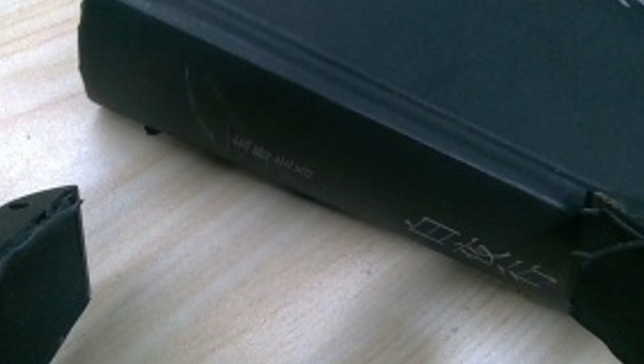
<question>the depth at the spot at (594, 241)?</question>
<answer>8.1 cm</answer>
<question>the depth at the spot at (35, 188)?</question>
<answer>10.7 cm</answer>
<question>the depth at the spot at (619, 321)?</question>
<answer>7.8 cm</answer>
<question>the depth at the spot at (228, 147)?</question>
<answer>9.4 cm</answer>
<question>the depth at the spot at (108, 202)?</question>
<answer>11.1 cm</answer>
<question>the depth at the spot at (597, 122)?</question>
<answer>9.2 cm</answer>
